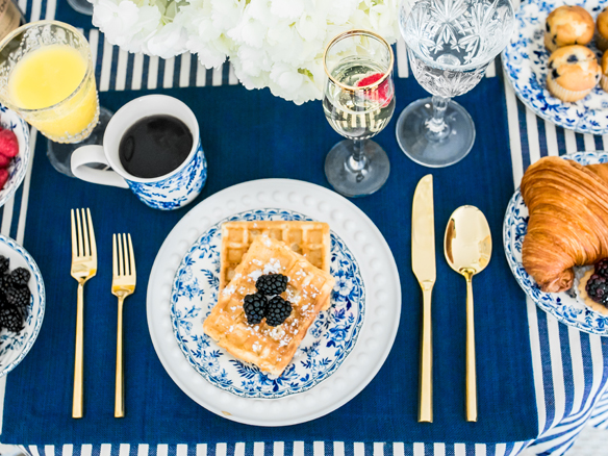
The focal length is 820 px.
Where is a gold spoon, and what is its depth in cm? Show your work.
Pixel: (467, 264)
Endpoints: (465, 206), (472, 421)
Apparent span = sqrt((472 - 465)**2 + (421 - 206)**2) = 215 px
True span ~ 20.8 cm
Distance from the camera = focal length * true span / apparent span = 820 * 20.8 / 215 = 79.3 cm
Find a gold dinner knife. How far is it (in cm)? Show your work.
Pixel: (426, 284)
Endpoints: (424, 178), (428, 420)
Apparent span = sqrt((428 - 424)**2 + (420 - 178)**2) = 242 px
True span ~ 23.4 cm
Distance from the camera = focal length * true span / apparent span = 820 * 23.4 / 242 = 79.3 cm
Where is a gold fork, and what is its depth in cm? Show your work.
Pixel: (81, 275)
Endpoints: (77, 416), (81, 208)
Apparent span = sqrt((81 - 77)**2 + (416 - 208)**2) = 208 px
True span ~ 20.9 cm
Distance from the camera = focal length * true span / apparent span = 820 * 20.9 / 208 = 82.4 cm
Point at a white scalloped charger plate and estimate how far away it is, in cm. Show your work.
Pixel: (247, 383)
Endpoints: (147, 319), (399, 296)
Apparent span = sqrt((399 - 147)**2 + (319 - 296)**2) = 253 px
True span ~ 23.9 cm
Distance from the camera = focal length * true span / apparent span = 820 * 23.9 / 253 = 77.5 cm
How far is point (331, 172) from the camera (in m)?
0.838
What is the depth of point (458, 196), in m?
0.818
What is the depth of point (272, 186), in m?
0.816
